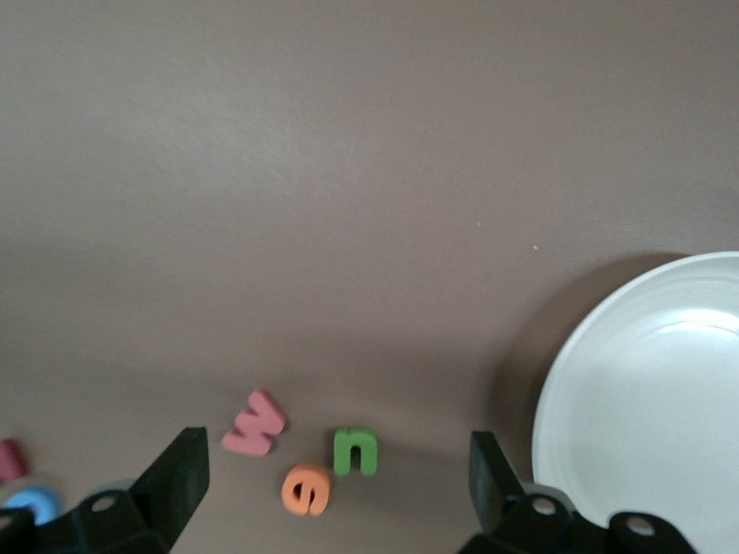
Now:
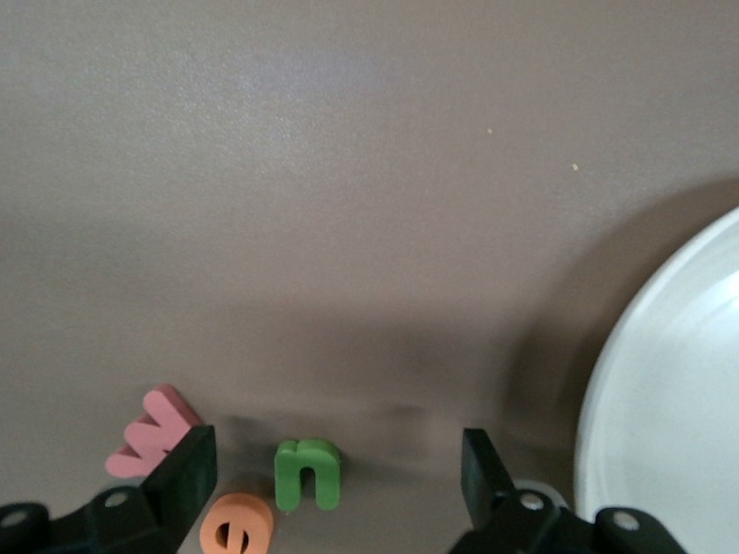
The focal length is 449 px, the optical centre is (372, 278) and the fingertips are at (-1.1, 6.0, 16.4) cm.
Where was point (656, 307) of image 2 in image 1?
[585, 342]
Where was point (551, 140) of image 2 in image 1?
[519, 229]
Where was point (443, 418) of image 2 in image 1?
[447, 415]
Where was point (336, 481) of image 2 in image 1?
[374, 456]
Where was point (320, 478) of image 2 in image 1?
[364, 453]
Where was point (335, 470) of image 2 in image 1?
[374, 448]
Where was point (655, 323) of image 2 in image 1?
[586, 353]
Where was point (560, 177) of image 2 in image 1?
[525, 253]
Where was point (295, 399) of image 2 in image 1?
[347, 399]
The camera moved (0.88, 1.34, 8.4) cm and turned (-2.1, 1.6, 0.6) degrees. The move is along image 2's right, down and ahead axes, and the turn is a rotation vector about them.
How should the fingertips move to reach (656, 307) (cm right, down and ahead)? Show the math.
Match in image 1: (585, 342)
Lens distortion: small
Corrected for the turn = (585, 342) rotated by (2.1, -1.6, -0.6) degrees = (569, 322)
Parallax in x = 569 - 656 = -87 px
Pixels from centre = 569 - 372 = 197 px
Depth = (focal length × move right - pixels from centre × move ahead) / parallax = (449 × 0.88 - 197 × 8.4) / (-87) = (395.12 - 1654.8) / (-87) = -1259.68 / (-87) = 14.5 cm
Right of the camera = (x - centre x) × depth / focal length = (656 - 372) × 14.5 / 449 = 9.2 cm
Down from the camera = (y - centre y) × depth / focal length = (307 - 278) × 14.5 / 449 = 0.9 cm
Offset = (right, down, depth) - fingertips = (9.2, 0.9, 14.5) - (-1.1, 6.0, 16.4) = (10.3, -5.1, -1.9) cm
If I closed now, would that point be between the fingertips? no
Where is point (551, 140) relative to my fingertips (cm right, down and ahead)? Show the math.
Match in image 1: (519, 229)
Lens distortion: small
Corrected for the turn = (519, 229) rotated by (2.1, -1.6, -0.6) degrees = (505, 211)
Parallax in y = 211 - 140 = 71 px
Pixels from centre = 211 - 278 = -67 px
Depth = (focal length × move down - pixels from centre × move ahead) / parallax = (449 × 1.34 - (-67) × 8.4) / 71 = (601.66 - (-562.8)) / 71 = 1164.46 / 71 = 16.4 cm
Right of the camera = (x - centre x) × depth / focal length = (551 - 372) × 16.4 / 449 = 6.5 cm
Down from the camera = (y - centre y) × depth / focal length = (140 - 278) × 16.4 / 449 = -5.0 cm
Offset = (right, down, depth) - fingertips = (6.5, -5.0, 16.4) - (-1.1, 6.0, 16.4) = (7.6, -11.0, 0.0) cm
If I closed now, would that point be between the fingertips? no
